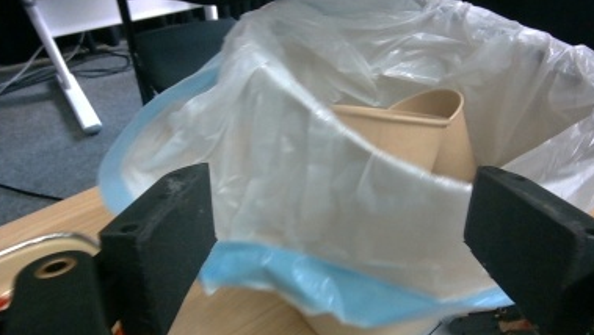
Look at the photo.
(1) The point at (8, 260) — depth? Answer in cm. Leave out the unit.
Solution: 33.0
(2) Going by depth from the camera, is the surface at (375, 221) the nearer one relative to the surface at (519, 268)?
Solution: no
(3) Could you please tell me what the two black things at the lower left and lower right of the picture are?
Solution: They are the fingers of the gripper.
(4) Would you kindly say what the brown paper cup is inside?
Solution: A bin with a plastic liner
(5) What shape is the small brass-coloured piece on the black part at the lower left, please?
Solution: A round ring
